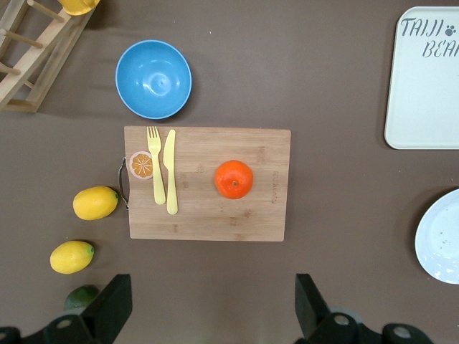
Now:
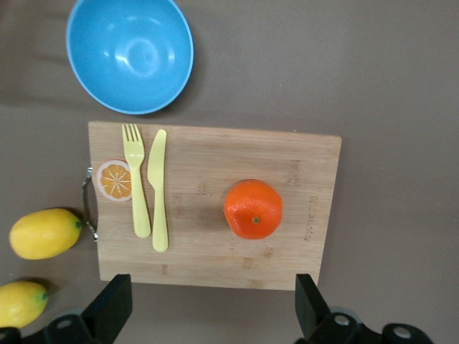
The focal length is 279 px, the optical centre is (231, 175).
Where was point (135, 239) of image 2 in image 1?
[154, 206]
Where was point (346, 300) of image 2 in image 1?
[306, 249]
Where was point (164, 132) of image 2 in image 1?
[174, 131]
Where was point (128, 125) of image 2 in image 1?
[151, 127]
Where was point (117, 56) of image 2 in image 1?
[144, 84]
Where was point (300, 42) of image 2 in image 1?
[260, 70]
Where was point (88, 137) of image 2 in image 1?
[123, 137]
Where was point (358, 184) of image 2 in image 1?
[306, 162]
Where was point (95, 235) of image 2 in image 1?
[127, 205]
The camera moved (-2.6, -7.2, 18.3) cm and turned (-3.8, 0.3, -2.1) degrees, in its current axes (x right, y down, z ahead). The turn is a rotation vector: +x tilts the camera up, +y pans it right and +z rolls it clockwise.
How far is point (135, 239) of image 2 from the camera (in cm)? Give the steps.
Match in image 1: (154, 206)
Lens distortion: small
Corrected for the turn = (154, 206) rotated by (3.8, -0.3, 2.1) degrees = (152, 185)
Parallax in y = 185 - 239 = -54 px
Pixels from centre = 185 - 175 = 10 px
Depth = (focal length * move down - pixels from centre * move ahead) / parallax = (279 * (-7.2) - 10 * 18.3) / (-54) = (-2008.8 - 183) / (-54) = -2191.8 / (-54) = 40.6 cm
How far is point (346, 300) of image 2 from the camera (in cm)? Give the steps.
Match in image 1: (306, 249)
Lens distortion: small
Corrected for the turn = (306, 249) rotated by (3.8, -0.3, 2.1) degrees = (301, 232)
Parallax in y = 232 - 300 = -68 px
Pixels from centre = 232 - 175 = 57 px
Depth = (focal length * move down - pixels from centre * move ahead) / parallax = (279 * (-7.2) - 57 * 18.3) / (-68) = (-2008.8 - 1043.1) / (-68) = -3051.9 / (-68) = 44.9 cm
